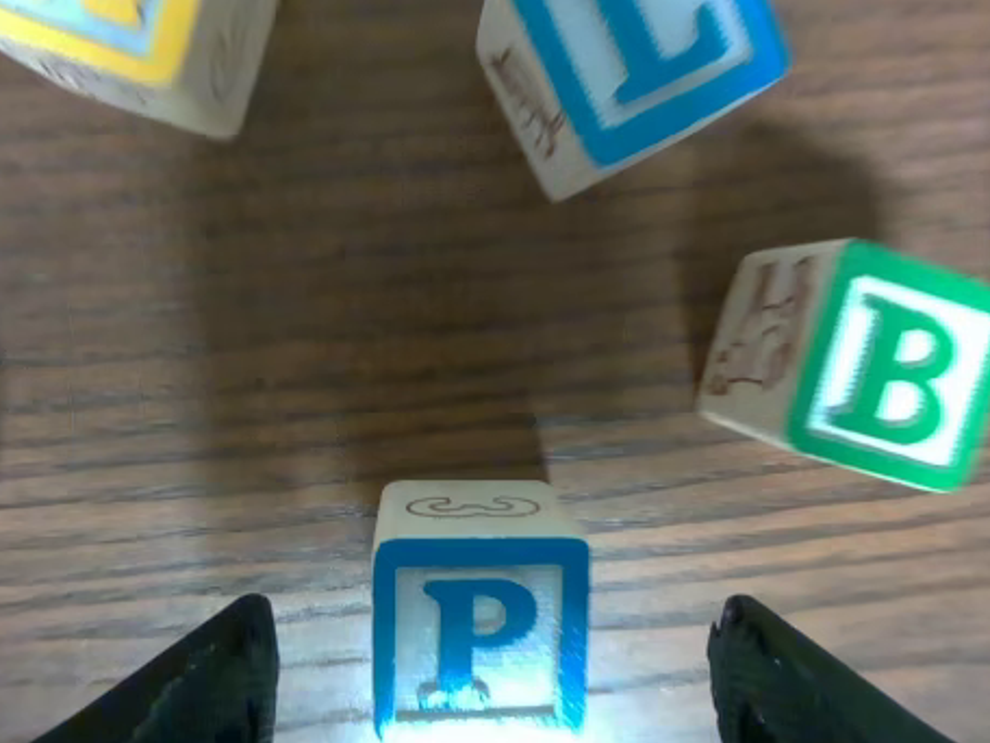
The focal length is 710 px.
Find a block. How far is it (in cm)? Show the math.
Pixel: (862, 346)
Endpoints: (827, 458), (892, 254)
Size in pixels = √((892 − 827)² + (458 − 254)²) = 214 px
True size ≈ 3.0 cm
Distance = focal length × true size / size in pixels = 710 × 3.0 / 214 = 10.0 cm
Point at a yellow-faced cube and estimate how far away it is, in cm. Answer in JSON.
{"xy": [159, 53], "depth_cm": 8.4}
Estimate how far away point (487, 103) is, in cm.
11.8
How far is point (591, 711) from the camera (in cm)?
13.3
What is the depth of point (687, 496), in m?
0.130
